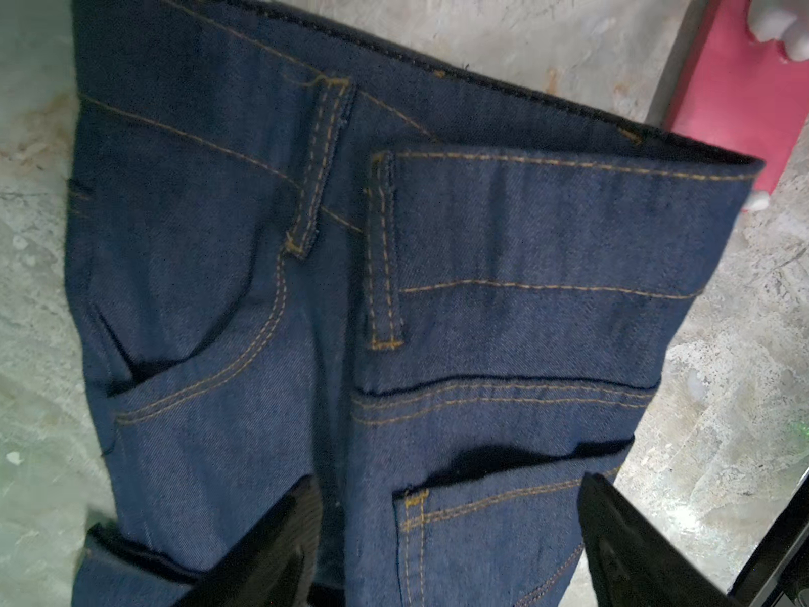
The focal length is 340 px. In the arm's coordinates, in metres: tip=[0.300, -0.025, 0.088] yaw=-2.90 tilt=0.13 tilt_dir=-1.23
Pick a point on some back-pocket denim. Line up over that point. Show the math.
Back-pocket denim: pixel (491, 542)
Going straight down, the gripper lands at: (445, 401)
Offset right in the image ~ 0.020 m
Offset up in the image ~ -0.069 m
Image right, in the arm's axes = (cos(yaw), sin(yaw)) = (cos(-2.90), sin(-2.90)) = (-0.971, -0.239)
Image up, in the arm's axes = (-sin(yaw), cos(yaw)) = (0.239, -0.971)
Move = offset right * image right + offset up * image up = 0.020 * (-0.971, -0.239) + (-0.069) * (0.239, -0.971) = (-0.036, 0.062) m
Target = tip + move = (0.300, -0.025) + (-0.036, 0.062) = (0.264, 0.037) m
Distance to move = sqrt((-0.036)**2 + 0.062**2) = 0.072 m
Lined up before the move (within 0.02 m)? 0.072 >= 0.02, so no
